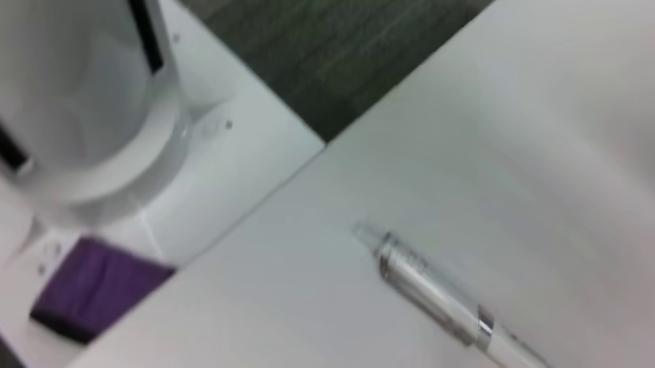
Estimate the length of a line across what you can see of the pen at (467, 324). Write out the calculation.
Physical size ≈ 1.5 cm
Edges: (457, 338), (482, 306)
Apparent size = √((482 − 457)² + (338 − 306)²) = 41 px
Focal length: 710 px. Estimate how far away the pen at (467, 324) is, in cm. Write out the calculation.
Depth = focal length × physical size / apparent size = 710 × 1.5 / 41 = 26.0 cm
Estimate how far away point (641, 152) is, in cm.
30.5
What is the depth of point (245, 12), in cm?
121.8
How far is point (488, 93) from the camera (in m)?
0.311
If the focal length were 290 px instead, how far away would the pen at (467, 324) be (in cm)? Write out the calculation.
Depth = focal length × physical size / apparent size = 290 × 1.5 / 41 = 10.6 cm
